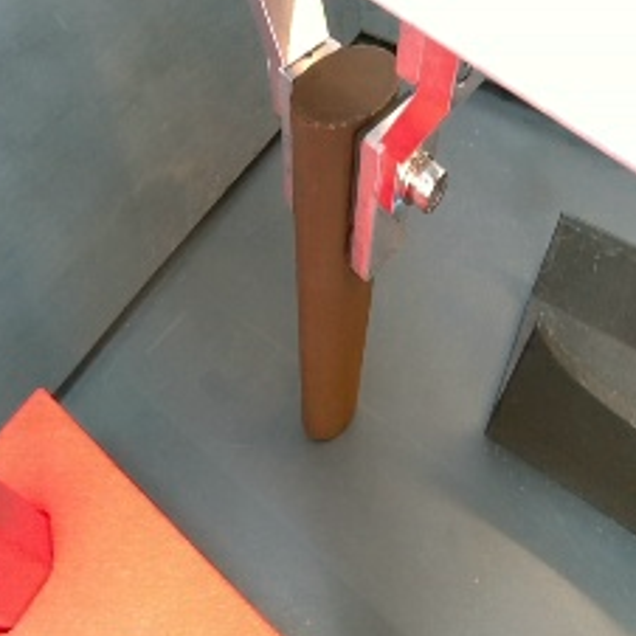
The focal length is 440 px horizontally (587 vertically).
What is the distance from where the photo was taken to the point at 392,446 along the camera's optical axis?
0.773 feet

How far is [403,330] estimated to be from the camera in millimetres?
268

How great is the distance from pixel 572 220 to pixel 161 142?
25.7cm

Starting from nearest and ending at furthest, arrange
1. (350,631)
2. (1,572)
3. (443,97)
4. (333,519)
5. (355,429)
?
(443,97) → (1,572) → (350,631) → (333,519) → (355,429)

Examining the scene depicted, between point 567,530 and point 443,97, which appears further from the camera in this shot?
point 567,530

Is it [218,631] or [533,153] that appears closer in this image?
[218,631]

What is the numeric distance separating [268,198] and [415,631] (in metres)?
0.227

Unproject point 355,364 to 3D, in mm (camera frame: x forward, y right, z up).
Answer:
(202, 17, -16)

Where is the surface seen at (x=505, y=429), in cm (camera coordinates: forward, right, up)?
(22.4, 9.5, -4.2)

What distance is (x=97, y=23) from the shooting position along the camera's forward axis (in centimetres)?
26.5

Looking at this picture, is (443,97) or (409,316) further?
(409,316)

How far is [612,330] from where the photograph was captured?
252 millimetres

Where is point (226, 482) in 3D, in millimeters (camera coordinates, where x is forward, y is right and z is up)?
(229, -47, -64)

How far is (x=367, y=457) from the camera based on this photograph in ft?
0.764

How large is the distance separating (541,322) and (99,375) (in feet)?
0.773

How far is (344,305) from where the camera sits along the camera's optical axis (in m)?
0.167

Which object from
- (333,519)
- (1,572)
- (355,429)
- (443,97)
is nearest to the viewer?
(443,97)

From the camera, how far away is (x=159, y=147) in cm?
28.7

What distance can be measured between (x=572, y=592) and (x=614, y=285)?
12.8 centimetres

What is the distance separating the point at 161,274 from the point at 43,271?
2.74 inches

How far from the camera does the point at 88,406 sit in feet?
0.822

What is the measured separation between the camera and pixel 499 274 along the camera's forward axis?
285 millimetres

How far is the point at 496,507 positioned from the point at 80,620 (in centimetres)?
18.5
